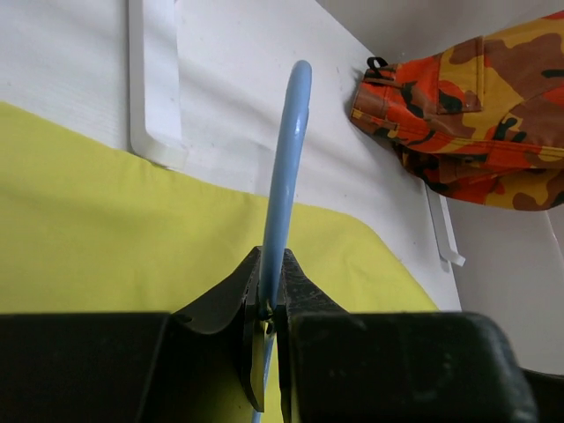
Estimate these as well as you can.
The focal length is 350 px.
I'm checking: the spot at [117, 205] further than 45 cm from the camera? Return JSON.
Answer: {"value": false}
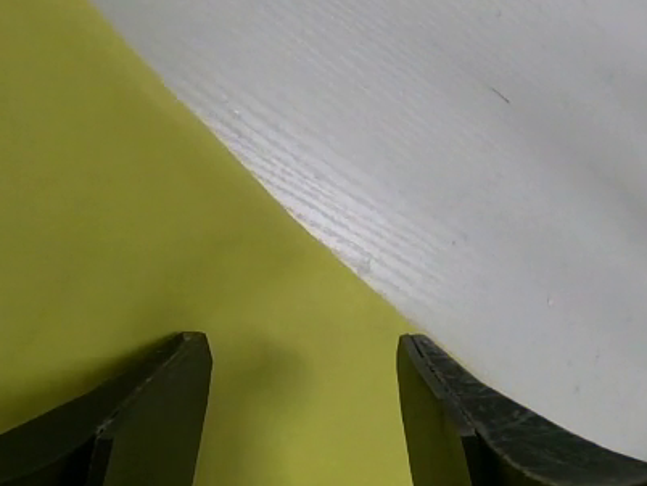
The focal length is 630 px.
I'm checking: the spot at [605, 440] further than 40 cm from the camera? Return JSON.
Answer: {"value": false}
